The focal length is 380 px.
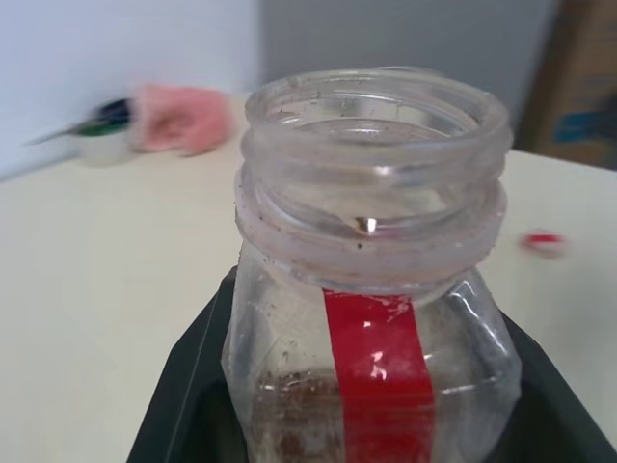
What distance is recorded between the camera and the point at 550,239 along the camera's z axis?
373 mm

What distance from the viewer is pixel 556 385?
6.5cm

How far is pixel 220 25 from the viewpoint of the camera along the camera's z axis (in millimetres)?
794

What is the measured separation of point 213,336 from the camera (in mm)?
70

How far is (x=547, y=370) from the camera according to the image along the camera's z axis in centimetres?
6.7

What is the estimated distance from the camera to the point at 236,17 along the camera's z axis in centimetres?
82.3

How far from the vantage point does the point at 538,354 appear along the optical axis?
0.226 feet
